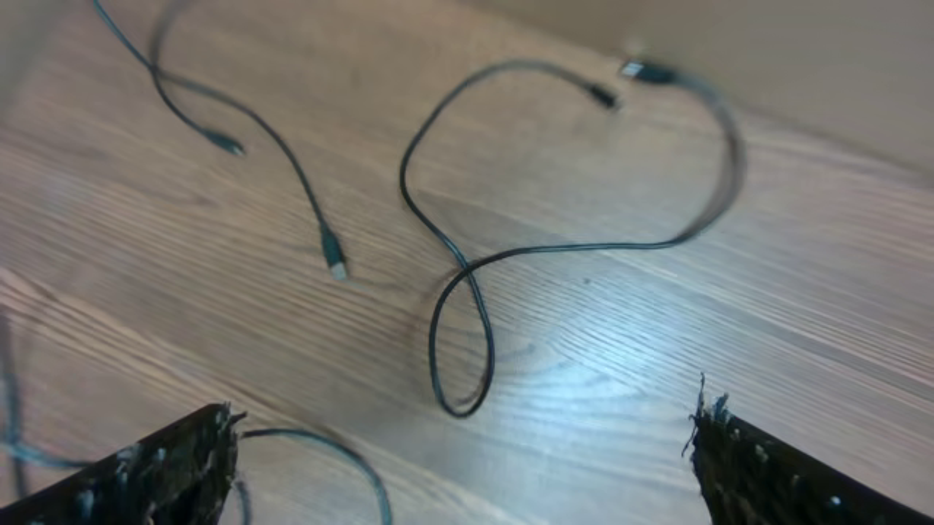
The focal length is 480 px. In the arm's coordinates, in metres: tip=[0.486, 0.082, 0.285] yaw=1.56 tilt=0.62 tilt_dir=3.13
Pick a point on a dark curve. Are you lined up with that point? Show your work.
Dark curve: pixel (650, 73)
Going straight down, the gripper lands at: (466, 364)
Gap right in the image ≈ 0.156 m
Gap up in the image ≈ 0.248 m
Image right, in the arm's axes = (cos(yaw), sin(yaw)) = (cos(1.56), sin(1.56)) = (0.011, 1.000)
Image up, in the arm's axes = (-sin(yaw), cos(yaw)) = (-1.000, 0.011)
Move = gap right × image right + gap up × image up = 0.156 × (0.011, 1.000) + 0.248 × (-1.000, 0.011) = (-0.246, 0.159) m
Target = tip + move = (0.486, 0.082) + (-0.246, 0.159) = (0.240, 0.241) m
Length of the move = √((-0.246)² + 0.159²) = 0.293 m
Lined up (within 0.02 m)? 0.293 ≥ 0.02, so no
